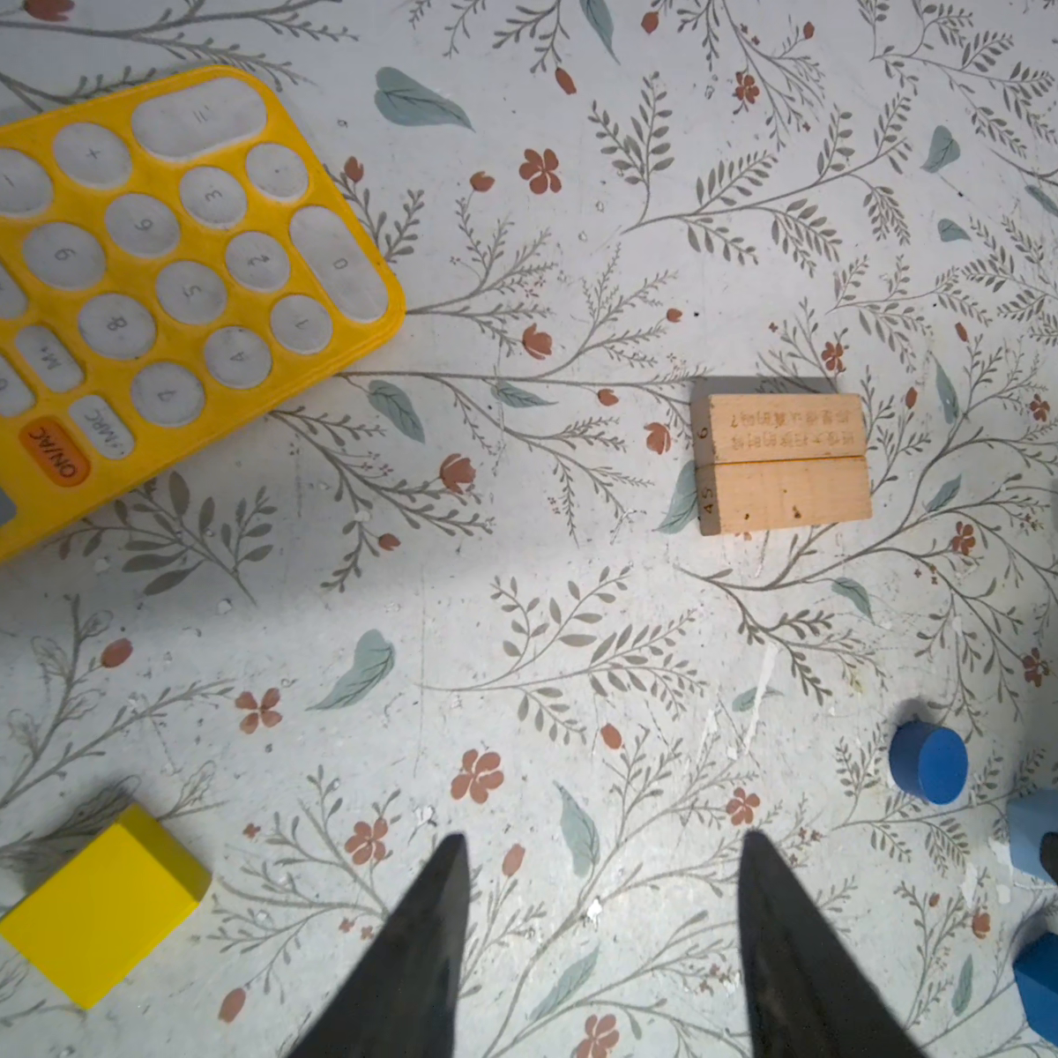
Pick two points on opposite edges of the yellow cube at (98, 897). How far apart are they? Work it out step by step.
True size ≈ 2.9 cm
Edges: (67, 864), (151, 952)
Size in pixels = √((151 − 67)² + (952 − 864)²) = 122 px
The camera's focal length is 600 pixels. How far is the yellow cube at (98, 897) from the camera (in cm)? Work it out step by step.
Distance = focal length × true size ÷ size in pixels = 600 × 2.9 ÷ 122 = 14.3 cm
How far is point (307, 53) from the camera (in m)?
0.192
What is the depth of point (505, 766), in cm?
19.9
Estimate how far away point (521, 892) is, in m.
0.198
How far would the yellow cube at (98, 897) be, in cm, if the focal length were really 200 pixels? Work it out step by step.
Distance = focal length × true size ÷ size in pixels = 200 × 2.9 ÷ 122 = 4.8 cm
